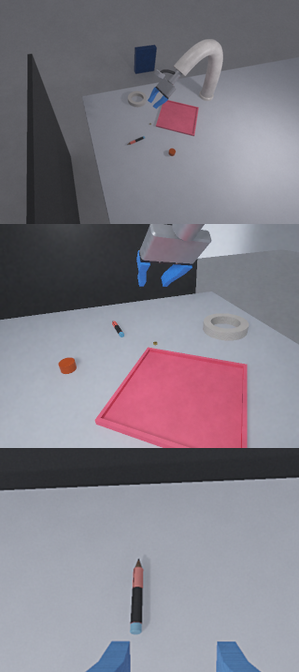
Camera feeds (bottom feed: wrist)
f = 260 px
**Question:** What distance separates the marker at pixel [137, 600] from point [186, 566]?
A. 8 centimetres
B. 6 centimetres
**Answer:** A

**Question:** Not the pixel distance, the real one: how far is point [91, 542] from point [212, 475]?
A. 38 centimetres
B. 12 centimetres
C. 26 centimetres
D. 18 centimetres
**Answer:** A

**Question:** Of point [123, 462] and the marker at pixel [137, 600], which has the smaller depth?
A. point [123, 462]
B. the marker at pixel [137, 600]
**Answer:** B

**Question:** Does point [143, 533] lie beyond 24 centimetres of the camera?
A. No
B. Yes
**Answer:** B

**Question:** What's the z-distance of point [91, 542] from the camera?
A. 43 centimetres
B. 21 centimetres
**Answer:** A

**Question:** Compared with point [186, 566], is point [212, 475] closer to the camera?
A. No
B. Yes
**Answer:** A

